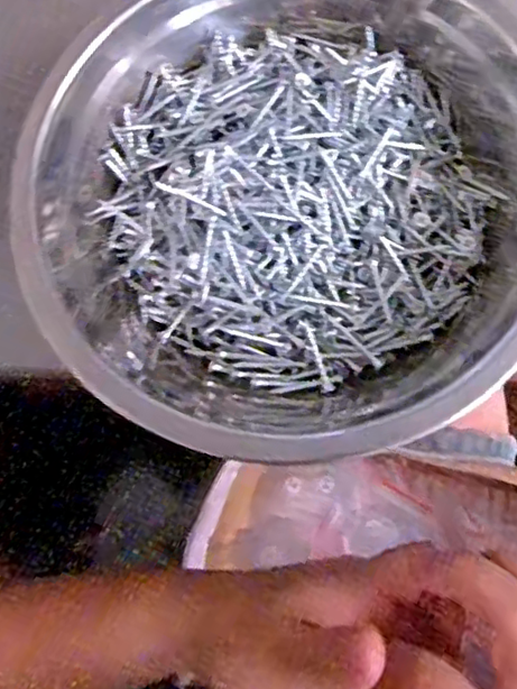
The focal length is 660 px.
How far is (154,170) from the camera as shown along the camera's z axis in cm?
32.8

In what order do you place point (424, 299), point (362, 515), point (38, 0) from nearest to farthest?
point (424, 299) < point (362, 515) < point (38, 0)

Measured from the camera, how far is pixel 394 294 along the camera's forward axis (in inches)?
12.25

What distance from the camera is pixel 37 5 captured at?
20.89 inches

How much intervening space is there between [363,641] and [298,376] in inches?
4.22

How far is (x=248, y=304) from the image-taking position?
31.0cm

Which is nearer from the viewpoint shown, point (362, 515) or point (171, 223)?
point (171, 223)

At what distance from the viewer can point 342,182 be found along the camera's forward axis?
31.2cm

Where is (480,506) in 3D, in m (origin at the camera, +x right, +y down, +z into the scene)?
(0.143, 0.100, 0.436)

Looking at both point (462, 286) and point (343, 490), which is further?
point (343, 490)

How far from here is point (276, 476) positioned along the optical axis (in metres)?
0.47

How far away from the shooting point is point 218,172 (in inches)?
12.06

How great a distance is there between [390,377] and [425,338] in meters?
0.03

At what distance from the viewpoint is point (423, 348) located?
0.31 metres

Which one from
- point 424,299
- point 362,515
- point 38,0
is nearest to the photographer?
point 424,299

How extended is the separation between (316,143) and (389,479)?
238mm

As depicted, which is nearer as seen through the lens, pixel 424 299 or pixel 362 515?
pixel 424 299

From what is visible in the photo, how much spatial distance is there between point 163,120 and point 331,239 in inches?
4.30

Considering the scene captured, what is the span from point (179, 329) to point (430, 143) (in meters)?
0.16

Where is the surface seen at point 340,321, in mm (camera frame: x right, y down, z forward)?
(40, -13, 315)

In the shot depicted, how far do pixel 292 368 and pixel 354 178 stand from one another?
0.317 feet

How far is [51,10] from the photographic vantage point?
538 mm

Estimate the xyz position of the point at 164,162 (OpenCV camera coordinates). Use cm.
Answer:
(-4.7, -9.4, 32.8)
